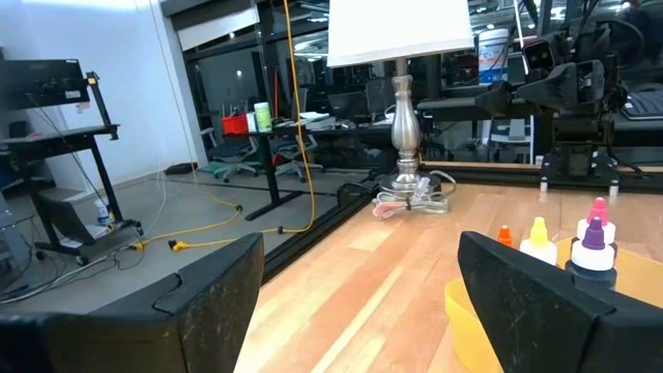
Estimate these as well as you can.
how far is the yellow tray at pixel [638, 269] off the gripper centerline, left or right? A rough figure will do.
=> Right by 29 centimetres
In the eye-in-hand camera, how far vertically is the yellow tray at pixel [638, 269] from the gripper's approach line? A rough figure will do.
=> Down by 13 centimetres
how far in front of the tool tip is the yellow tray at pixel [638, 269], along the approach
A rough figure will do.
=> Around 18 centimetres
